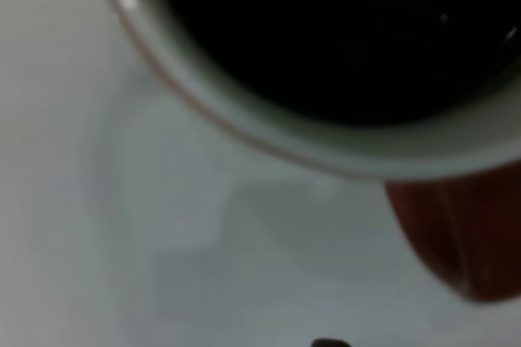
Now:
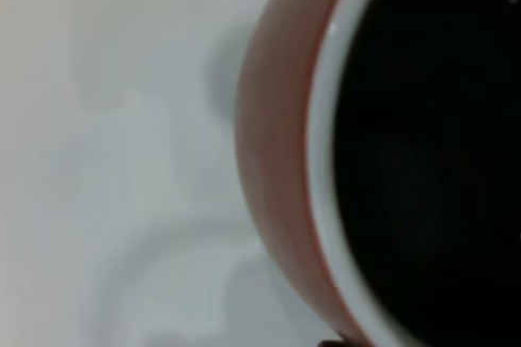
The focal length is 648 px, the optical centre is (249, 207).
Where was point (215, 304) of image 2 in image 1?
out of view
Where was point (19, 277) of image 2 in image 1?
out of view
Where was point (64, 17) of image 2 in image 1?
out of view
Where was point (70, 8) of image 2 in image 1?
out of view
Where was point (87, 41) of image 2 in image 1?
out of view
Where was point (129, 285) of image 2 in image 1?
out of view
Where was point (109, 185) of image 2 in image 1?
out of view
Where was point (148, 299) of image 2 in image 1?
out of view
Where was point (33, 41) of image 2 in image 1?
out of view
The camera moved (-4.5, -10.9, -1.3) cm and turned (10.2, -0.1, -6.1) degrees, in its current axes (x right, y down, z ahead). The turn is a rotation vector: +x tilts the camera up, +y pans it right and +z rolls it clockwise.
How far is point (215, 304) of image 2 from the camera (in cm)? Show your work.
In image 1: out of view, so can't triangulate
Estimated depth ≈ 18.6 cm
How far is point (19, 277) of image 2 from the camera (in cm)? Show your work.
In image 1: out of view, so can't triangulate
Estimated depth ≈ 18.1 cm
